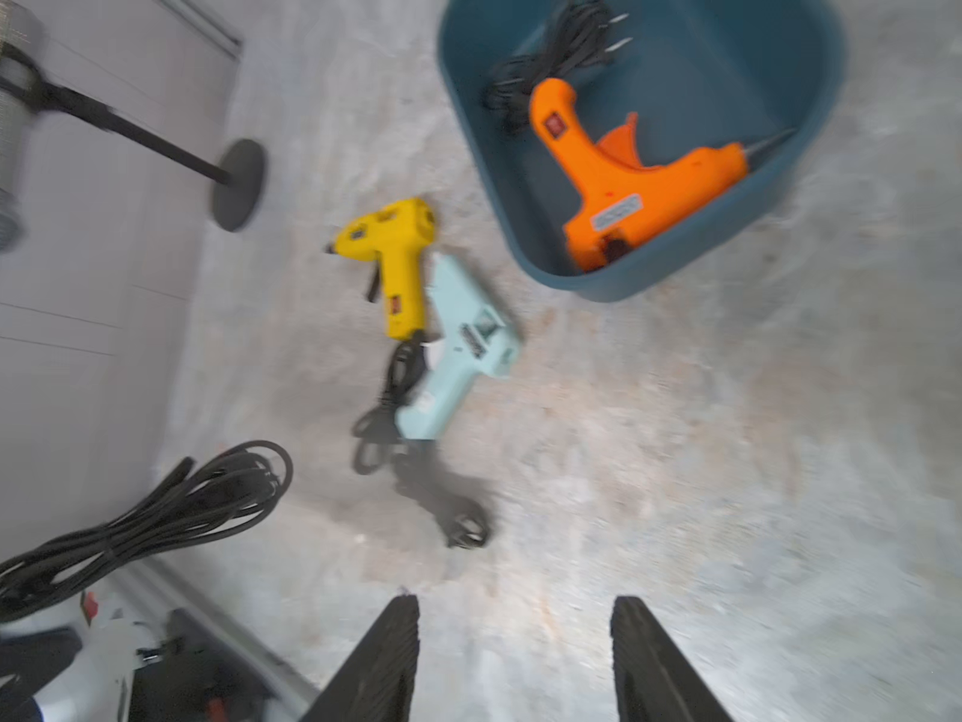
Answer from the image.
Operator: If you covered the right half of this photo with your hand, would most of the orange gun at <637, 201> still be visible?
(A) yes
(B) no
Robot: B
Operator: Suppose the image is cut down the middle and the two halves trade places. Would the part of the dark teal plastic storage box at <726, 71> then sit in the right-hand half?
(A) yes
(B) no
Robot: B
